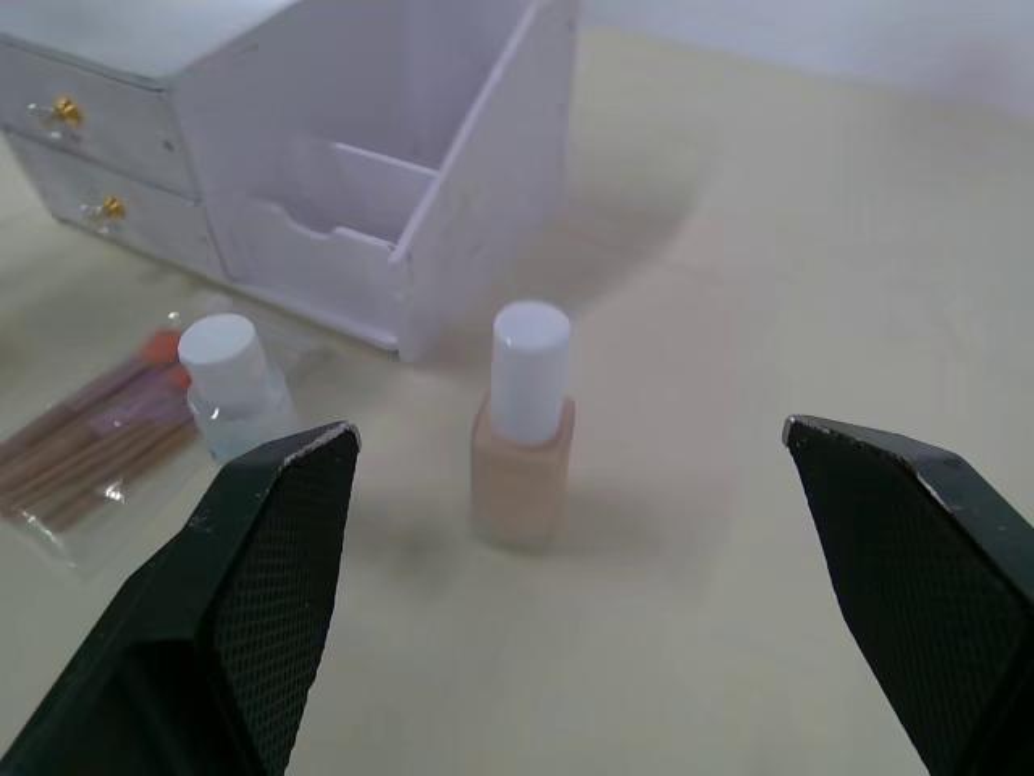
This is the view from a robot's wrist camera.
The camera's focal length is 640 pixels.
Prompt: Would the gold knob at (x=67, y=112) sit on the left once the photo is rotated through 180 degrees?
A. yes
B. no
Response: B

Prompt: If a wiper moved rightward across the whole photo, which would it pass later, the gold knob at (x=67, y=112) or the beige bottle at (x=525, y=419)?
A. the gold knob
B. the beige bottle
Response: B

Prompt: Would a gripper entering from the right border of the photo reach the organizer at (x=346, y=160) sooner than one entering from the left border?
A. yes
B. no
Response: B

